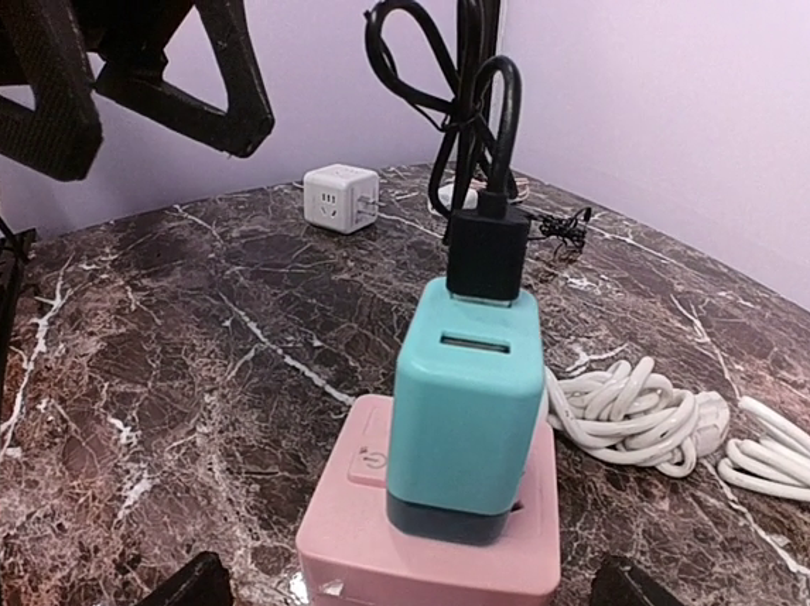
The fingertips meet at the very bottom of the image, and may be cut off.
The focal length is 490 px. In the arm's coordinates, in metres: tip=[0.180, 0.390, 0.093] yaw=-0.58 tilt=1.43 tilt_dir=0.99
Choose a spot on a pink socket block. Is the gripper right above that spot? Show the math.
Pink socket block: at (414, 603)
Going straight down, the gripper lands at: (413, 590)
Error right in the picture ≈ 0.001 m
Error up in the picture ≈ 0.001 m
Picture right, in the arm's axes = (cos(yaw), sin(yaw)) = (cos(-0.58), sin(-0.58)) = (0.836, -0.548)
Picture up, in the arm's axes = (-sin(yaw), cos(yaw)) = (0.548, 0.836)
Move = error right · picture right + error up · picture up = 0.001 · (0.836, -0.548) + 0.001 · (0.548, 0.836) = (0.001, 0.000) m
Target = tip + move = (0.180, 0.390) + (0.001, 0.000) = (0.181, 0.390) m
Distance to move = √(0.001² + 0.000²) = 0.001 m
Lined up (within 0.02 m)? 0.001 < 0.02, so yes
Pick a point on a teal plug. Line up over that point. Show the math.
Teal plug: at (471, 363)
Going straight down, the gripper lands at: (413, 590)
Error right in the picture ≈ 0.006 m
Error up in the picture ≈ 0.016 m
Picture right, in the arm's axes = (cos(yaw), sin(yaw)) = (cos(-0.58), sin(-0.58)) = (0.836, -0.548)
Picture up, in the arm's axes = (-sin(yaw), cos(yaw)) = (0.548, 0.836)
Move = error right · picture right + error up · picture up = 0.006 · (0.836, -0.548) + 0.016 · (0.548, 0.836) = (0.014, 0.010) m
Target = tip + move = (0.180, 0.390) + (0.014, 0.010) = (0.194, 0.400) m
Distance to move = √(0.014² + 0.010²) = 0.017 m
Already lined up (within 0.02 m)? 0.017 < 0.02, so yes
